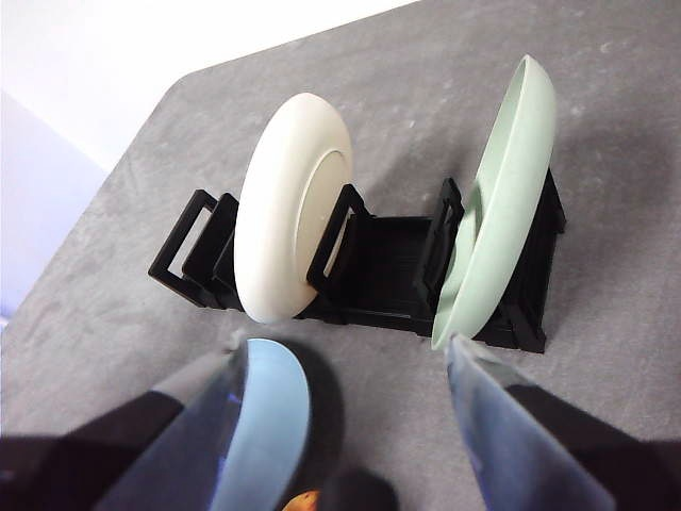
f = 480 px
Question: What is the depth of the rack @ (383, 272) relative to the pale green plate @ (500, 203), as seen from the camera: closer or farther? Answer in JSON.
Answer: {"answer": "farther"}

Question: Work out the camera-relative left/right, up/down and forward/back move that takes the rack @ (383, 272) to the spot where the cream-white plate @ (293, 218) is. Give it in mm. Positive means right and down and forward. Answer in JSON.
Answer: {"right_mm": -74, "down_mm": -43, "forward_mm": -112}

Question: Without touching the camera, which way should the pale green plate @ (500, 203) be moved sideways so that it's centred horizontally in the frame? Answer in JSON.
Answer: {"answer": "left"}

